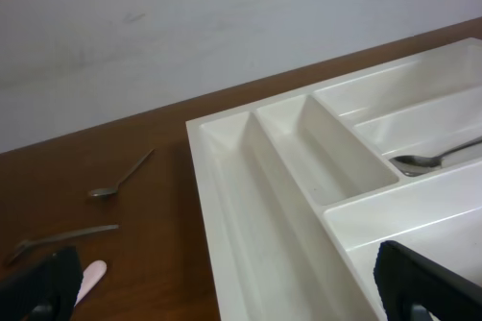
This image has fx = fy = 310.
Input: If the gripper pushed the metal spoon @ [28, 244] sideways away from itself, which way would the metal spoon @ [28, 244] slide, right or left, from the camera's view?
Output: left
Input: If the metal spoon @ [28, 244] were moved across to the opposite side of the gripper, which way would it go in the image, left or right?
Output: right
